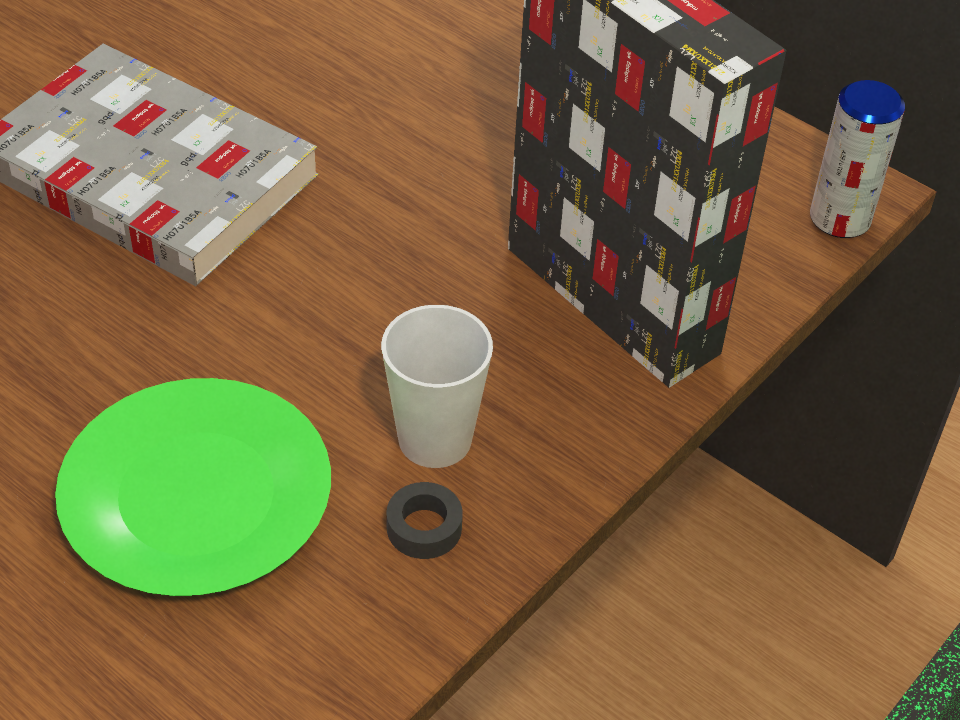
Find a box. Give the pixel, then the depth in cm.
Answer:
(641, 165), 118.1 cm

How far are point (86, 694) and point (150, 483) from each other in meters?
0.174

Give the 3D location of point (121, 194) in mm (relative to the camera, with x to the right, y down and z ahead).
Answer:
(-296, -137, 1369)

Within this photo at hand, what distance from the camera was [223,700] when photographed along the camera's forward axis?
109.7 centimetres

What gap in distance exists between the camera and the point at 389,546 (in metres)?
1.184

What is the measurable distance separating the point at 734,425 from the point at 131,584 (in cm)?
127.0

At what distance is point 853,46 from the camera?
1.753 m

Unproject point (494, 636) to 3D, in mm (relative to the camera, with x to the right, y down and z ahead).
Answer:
(10, 191, 1142)

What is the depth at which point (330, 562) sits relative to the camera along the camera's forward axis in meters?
1.173

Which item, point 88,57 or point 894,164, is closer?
point 88,57

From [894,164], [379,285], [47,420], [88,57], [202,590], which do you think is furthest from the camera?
[894,164]

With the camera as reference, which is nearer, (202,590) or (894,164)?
(202,590)

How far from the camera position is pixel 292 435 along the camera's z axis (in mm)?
1231

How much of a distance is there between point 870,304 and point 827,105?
0.864 feet

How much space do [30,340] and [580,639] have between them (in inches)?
40.36

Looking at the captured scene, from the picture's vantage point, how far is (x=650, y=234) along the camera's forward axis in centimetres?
121.3

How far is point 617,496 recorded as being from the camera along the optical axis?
1220 millimetres

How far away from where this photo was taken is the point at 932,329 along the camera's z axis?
6.271 ft
